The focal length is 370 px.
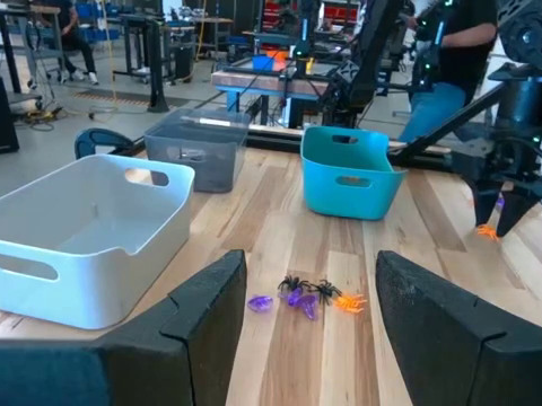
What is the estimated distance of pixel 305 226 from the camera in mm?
490

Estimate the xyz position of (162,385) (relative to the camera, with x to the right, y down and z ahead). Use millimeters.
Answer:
(-14, 24, 48)

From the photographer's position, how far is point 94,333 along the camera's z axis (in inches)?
12.05

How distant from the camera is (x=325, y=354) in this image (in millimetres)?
298

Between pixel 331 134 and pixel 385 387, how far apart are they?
0.461m

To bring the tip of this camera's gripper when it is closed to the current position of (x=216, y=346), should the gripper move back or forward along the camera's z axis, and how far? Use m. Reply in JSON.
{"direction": "back", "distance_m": 0.036}

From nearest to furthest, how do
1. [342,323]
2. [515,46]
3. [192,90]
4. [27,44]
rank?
[342,323] < [515,46] < [27,44] < [192,90]

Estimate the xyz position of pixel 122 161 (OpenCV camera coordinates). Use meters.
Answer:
(-0.177, -0.049, 0.441)

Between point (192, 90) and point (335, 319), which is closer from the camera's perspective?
point (335, 319)

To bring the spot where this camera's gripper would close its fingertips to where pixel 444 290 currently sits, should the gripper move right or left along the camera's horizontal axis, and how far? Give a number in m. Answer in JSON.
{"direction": "right", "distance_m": 0.024}

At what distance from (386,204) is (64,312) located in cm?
39.1

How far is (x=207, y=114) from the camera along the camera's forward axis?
67.4 cm

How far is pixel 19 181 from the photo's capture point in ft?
8.332

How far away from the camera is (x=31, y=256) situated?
272 millimetres

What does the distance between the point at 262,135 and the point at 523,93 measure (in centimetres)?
48.6

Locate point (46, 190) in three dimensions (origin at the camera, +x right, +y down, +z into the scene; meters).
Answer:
(-0.230, -0.013, 0.379)

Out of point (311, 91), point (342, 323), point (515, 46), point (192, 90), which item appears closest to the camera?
point (342, 323)

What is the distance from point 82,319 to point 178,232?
0.424 ft

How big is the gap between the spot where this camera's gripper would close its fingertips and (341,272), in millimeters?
304

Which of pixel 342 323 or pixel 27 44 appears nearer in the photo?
pixel 342 323

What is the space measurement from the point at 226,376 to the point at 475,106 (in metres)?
0.713

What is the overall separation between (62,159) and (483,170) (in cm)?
318.4

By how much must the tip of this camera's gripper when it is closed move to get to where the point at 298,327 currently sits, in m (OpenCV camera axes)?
(0.011, 0.091, 0.214)

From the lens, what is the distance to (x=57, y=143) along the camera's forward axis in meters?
3.265

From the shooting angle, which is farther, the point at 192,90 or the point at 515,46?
the point at 192,90

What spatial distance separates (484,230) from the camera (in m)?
0.510

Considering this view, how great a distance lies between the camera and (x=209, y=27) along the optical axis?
4.693 m
